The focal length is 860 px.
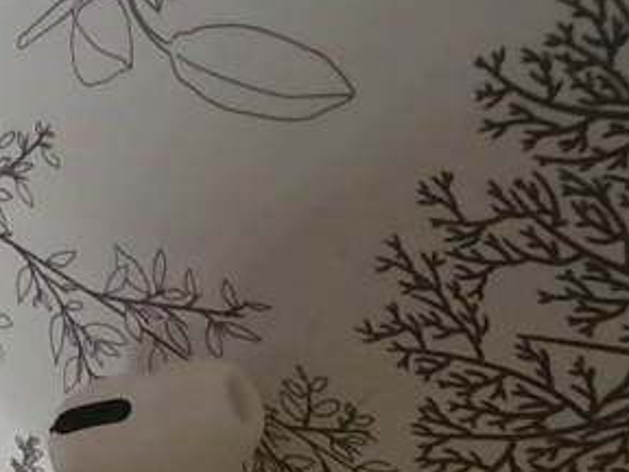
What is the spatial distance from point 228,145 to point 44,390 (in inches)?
1.63

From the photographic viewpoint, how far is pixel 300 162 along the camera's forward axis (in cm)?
8.5

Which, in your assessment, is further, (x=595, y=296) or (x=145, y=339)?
(x=145, y=339)

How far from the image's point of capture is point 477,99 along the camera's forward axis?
0.254 ft

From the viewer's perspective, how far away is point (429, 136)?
0.079 m

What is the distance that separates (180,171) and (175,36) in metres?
0.014

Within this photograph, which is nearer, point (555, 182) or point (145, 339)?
point (555, 182)

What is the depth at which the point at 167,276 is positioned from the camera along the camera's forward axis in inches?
3.68

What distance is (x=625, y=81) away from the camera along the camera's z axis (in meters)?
0.073

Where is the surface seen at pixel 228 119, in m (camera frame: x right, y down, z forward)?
(-0.009, -0.012, 0.088)

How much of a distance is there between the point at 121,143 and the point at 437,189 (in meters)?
0.035

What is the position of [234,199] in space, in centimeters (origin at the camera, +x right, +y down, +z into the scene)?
(-0.8, -0.4, 8.9)

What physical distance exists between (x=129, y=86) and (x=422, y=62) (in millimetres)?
32

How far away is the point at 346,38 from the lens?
81 mm

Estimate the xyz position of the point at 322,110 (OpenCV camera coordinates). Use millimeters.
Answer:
(0, -12, 83)

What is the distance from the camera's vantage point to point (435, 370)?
0.269ft

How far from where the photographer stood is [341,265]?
0.278 feet

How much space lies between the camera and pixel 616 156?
7.3cm
